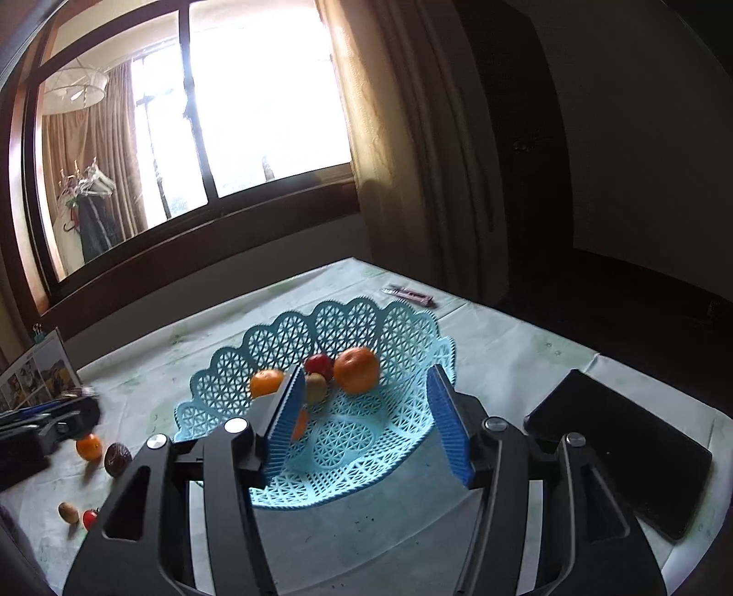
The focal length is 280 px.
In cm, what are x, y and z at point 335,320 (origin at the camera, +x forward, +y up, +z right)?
(28.6, -1.9, -2.8)

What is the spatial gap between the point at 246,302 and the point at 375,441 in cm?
38.9

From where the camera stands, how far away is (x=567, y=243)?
174.1cm

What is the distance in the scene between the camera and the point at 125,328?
1.985 ft

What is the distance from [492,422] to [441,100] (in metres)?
0.958

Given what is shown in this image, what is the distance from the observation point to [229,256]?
2.380 feet

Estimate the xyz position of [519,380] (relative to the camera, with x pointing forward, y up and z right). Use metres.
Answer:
(0.201, -0.066, 0.129)

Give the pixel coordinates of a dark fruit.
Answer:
[117,460]

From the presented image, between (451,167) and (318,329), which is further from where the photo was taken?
(451,167)

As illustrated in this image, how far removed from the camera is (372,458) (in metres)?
0.166

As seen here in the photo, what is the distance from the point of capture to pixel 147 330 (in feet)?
2.107

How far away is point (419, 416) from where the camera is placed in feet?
0.567

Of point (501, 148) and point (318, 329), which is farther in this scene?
point (501, 148)

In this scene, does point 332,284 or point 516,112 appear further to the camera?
point 516,112

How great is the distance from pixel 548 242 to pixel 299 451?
1.938 meters

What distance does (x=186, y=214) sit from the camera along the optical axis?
72.9cm

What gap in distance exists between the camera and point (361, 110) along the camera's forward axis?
731mm

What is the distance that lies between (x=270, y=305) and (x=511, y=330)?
1.242 ft

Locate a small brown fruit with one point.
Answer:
(69, 512)

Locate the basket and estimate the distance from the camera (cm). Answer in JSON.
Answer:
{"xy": [348, 463], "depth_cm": 17.1}
